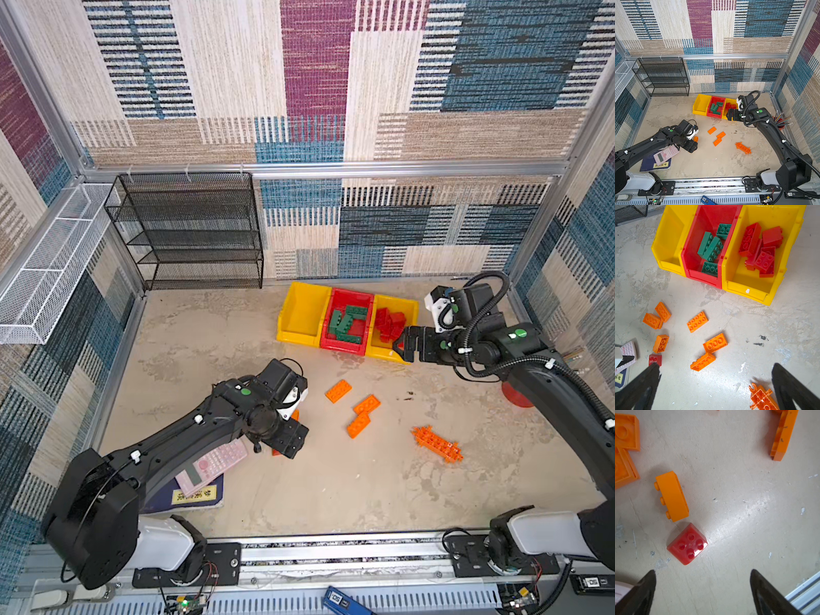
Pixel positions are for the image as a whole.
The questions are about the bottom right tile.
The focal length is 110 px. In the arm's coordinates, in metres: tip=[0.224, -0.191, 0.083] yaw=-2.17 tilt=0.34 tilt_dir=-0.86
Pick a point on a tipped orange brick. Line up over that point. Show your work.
Tipped orange brick: pixel (672, 495)
Going straight down, the gripper lands at: (697, 547)
Error right in the image ~ -0.028 m
Error up in the image ~ 0.060 m
Image right, in the arm's axes = (cos(yaw), sin(yaw)) = (cos(-2.17), sin(-2.17)) = (-0.564, -0.826)
Image up, in the arm's axes = (-sin(yaw), cos(yaw)) = (0.826, -0.564)
Move = error right * image right + error up * image up = -0.028 * (-0.564, -0.826) + 0.060 * (0.826, -0.564) = (0.065, -0.011) m
Target = tip + move = (0.224, -0.191) + (0.065, -0.011) = (0.289, -0.202) m
Length of the move = sqrt(0.065**2 + (-0.011)**2) = 0.066 m
Lined up before moving (within 0.02 m)? 0.066 >= 0.02, so no
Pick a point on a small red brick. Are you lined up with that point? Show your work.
Small red brick: pixel (687, 543)
Going straight down, the gripper lands at: (697, 547)
Error right in the image ~ -0.013 m
Error up in the image ~ 0.003 m
Image right, in the arm's axes = (cos(yaw), sin(yaw)) = (cos(-2.17), sin(-2.17)) = (-0.564, -0.826)
Image up, in the arm's axes = (-sin(yaw), cos(yaw)) = (0.826, -0.564)
Move = error right * image right + error up * image up = -0.013 * (-0.564, -0.826) + 0.003 * (0.826, -0.564) = (0.010, 0.009) m
Target = tip + move = (0.224, -0.191) + (0.010, 0.009) = (0.234, -0.182) m
Length of the move = sqrt(0.010**2 + 0.009**2) = 0.013 m
Lined up (within 0.02 m)? 0.013 < 0.02, so yes
